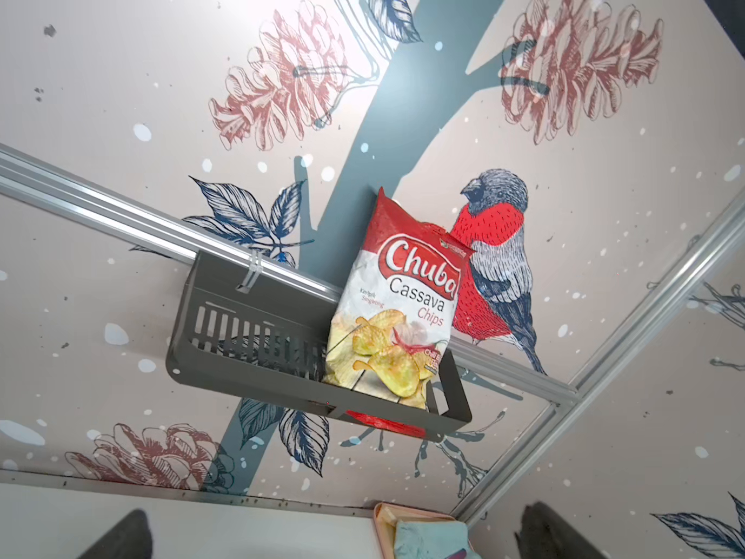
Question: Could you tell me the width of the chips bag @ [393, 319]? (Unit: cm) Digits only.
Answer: 15.5

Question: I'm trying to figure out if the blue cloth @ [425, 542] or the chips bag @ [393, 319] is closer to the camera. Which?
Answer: chips bag

